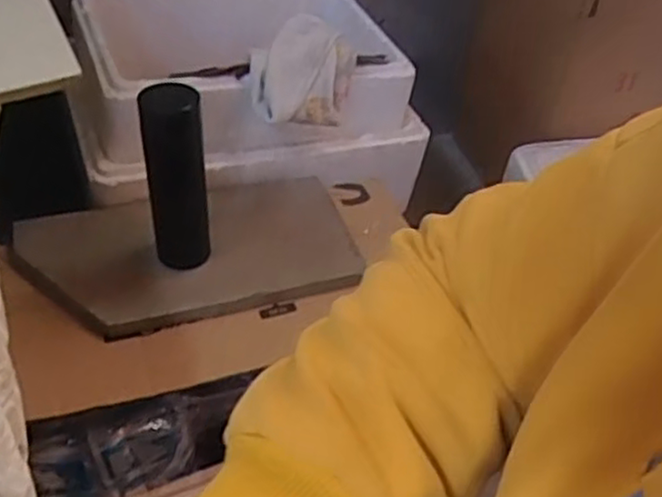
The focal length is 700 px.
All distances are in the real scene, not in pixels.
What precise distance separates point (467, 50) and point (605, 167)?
3.760 feet

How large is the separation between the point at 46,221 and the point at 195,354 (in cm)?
26.9

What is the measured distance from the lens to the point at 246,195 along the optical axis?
0.91 m

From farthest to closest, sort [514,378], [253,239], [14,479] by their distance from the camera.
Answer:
[253,239] → [14,479] → [514,378]

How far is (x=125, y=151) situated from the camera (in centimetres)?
86.7

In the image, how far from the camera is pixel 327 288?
2.681 feet

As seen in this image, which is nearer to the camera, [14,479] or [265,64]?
[14,479]

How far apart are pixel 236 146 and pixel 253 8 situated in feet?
0.81

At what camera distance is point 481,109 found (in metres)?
1.47

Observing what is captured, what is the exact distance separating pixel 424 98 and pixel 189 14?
0.60 metres

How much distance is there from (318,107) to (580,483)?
2.358 feet

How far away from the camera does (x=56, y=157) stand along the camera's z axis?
0.85 metres

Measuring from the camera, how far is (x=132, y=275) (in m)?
0.79

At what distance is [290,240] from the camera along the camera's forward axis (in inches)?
33.55

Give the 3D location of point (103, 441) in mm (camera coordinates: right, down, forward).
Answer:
(-233, 198, 720)

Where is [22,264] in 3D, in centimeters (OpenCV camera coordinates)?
(-35.0, 1.8, 79.7)

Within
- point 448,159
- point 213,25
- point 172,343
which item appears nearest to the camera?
point 172,343

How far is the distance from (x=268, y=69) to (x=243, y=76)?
0.139 ft

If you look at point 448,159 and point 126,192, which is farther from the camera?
point 448,159

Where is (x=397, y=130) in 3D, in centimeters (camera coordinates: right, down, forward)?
(9.6, -17.0, 101.4)

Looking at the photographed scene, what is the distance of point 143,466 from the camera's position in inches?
30.15

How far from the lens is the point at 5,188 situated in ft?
2.78
